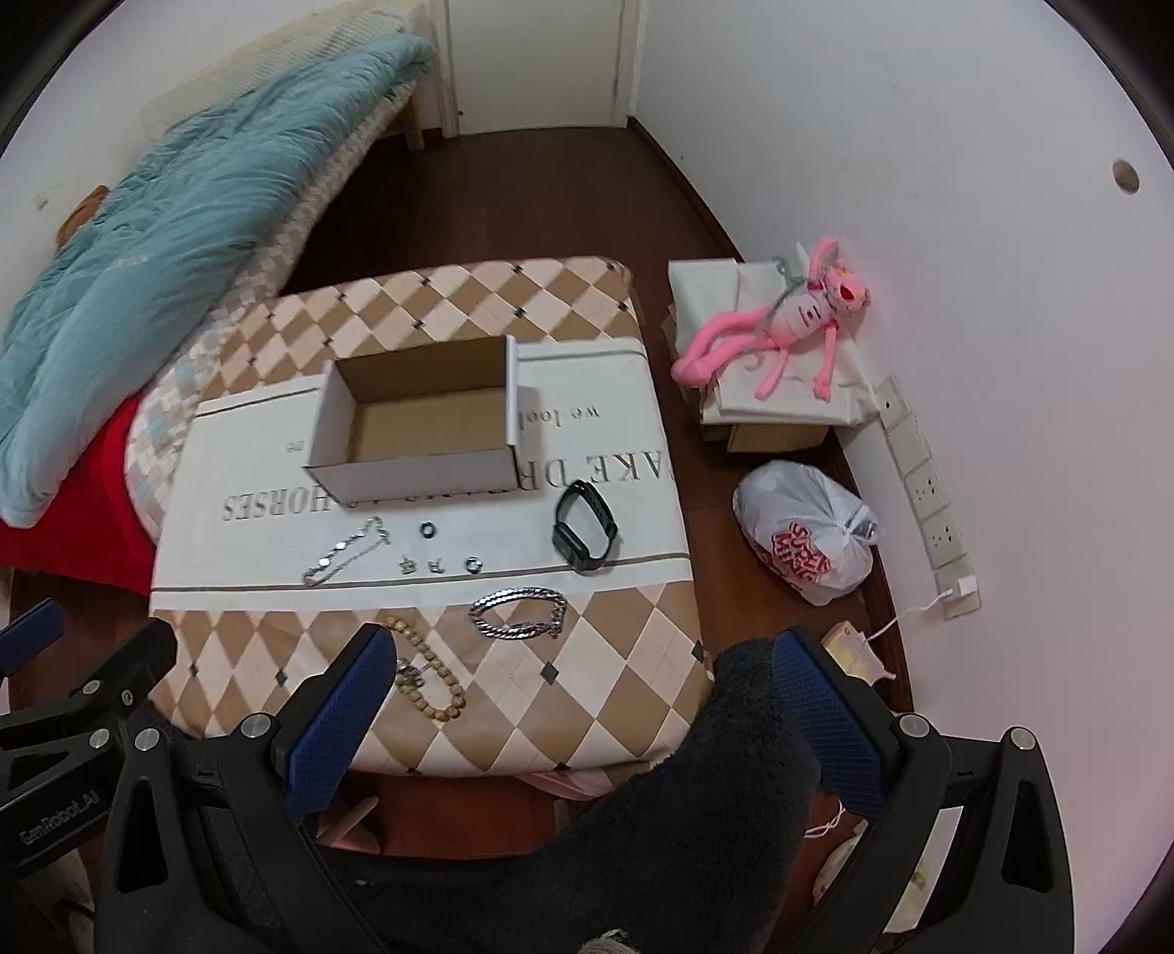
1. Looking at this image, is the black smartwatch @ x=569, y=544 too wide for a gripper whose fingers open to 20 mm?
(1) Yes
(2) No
(1)
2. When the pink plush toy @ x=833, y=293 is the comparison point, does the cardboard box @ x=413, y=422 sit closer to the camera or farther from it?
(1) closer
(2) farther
(1)
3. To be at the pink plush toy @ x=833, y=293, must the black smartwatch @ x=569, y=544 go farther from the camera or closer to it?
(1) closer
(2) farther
(2)
